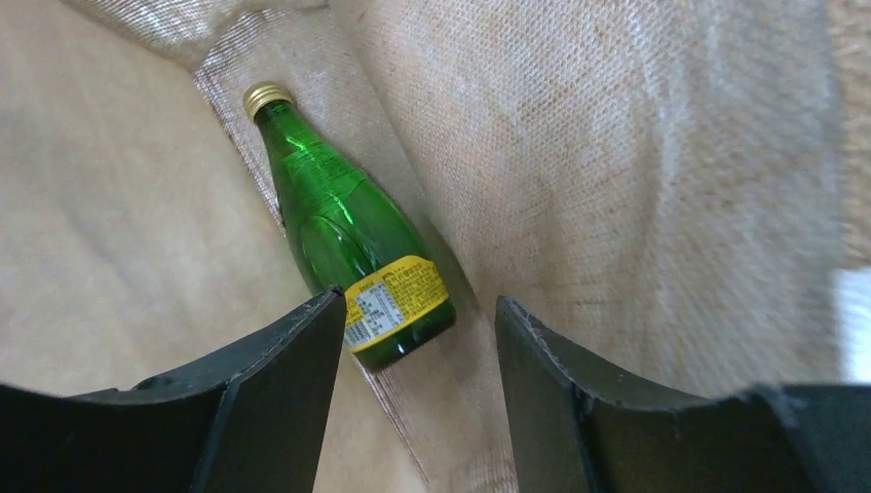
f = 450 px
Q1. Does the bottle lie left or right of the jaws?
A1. Left.

